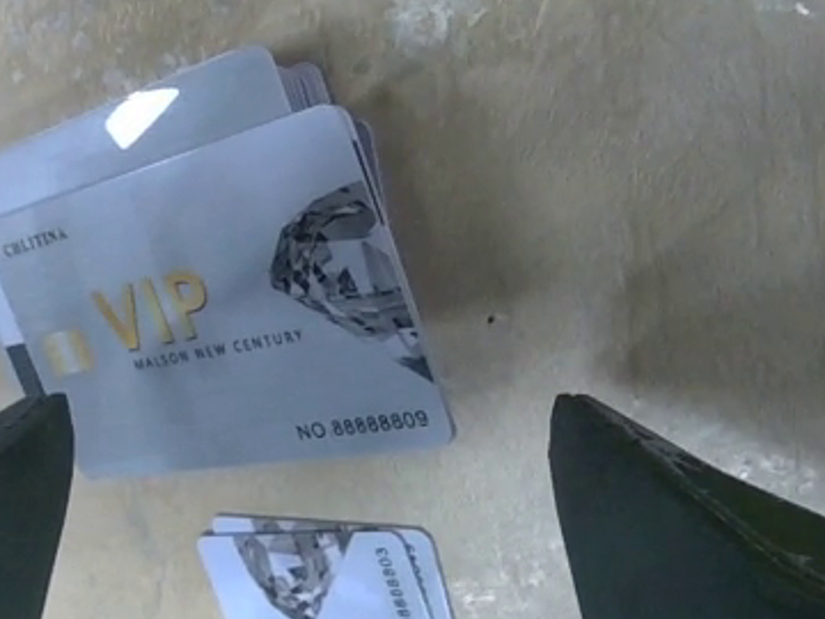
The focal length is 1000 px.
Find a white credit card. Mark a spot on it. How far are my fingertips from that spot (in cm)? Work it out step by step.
Where the fingertips would meet: pixel (305, 429), depth: about 14.8 cm
White credit card: pixel (202, 278), depth: about 16.3 cm
Ahead = object depth - fingertip depth = 16.3 - 14.8 = 1.5 cm
Right of the fingertips: about -1.7 cm
Down from the fingertips: about -2.2 cm
Total distance = sqrt(ahead^2 + right^2 + down^2) = sqrt(1.5^2 + (-1.7)^2 + (-2.2)^2) = 3.2 cm
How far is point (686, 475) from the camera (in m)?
0.107
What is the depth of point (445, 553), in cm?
18.6
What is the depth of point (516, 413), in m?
0.168
